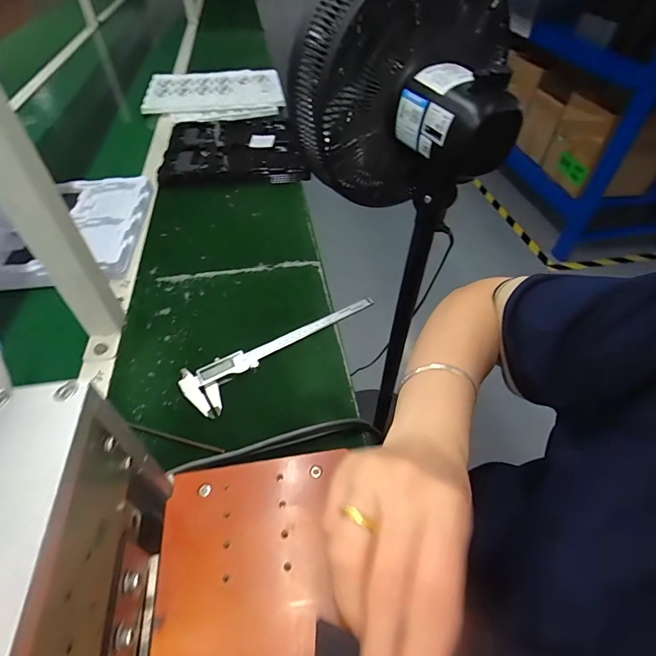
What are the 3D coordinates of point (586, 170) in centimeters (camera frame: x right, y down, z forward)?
(117.3, -71.8, 175.9)

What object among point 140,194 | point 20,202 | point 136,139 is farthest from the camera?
point 136,139

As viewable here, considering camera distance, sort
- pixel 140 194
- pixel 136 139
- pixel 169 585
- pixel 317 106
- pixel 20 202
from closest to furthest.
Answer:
pixel 169 585 < pixel 20 202 < pixel 317 106 < pixel 140 194 < pixel 136 139

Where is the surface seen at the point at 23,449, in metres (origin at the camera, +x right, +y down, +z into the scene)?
(-0.136, 0.054, 0.173)

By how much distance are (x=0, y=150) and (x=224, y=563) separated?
391 mm

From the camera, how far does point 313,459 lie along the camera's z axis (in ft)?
1.005

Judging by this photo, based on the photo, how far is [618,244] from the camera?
1.984m

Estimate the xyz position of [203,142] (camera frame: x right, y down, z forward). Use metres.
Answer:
(-0.284, -0.426, 0.887)

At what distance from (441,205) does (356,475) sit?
51.2 centimetres

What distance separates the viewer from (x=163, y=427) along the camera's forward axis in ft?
1.453

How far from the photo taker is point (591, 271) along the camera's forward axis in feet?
6.154

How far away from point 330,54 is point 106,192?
501 millimetres

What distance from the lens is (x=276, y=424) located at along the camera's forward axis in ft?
1.445

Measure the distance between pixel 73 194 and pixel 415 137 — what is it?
633mm

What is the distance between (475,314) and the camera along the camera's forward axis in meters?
0.351

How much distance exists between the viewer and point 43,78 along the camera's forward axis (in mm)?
1969

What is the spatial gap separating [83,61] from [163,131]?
4.214 feet

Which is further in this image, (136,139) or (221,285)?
(136,139)

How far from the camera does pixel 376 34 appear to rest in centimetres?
57.8

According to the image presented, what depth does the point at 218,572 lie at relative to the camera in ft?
0.840

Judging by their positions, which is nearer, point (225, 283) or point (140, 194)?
point (225, 283)

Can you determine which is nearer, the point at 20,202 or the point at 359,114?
the point at 20,202

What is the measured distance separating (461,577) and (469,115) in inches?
18.74
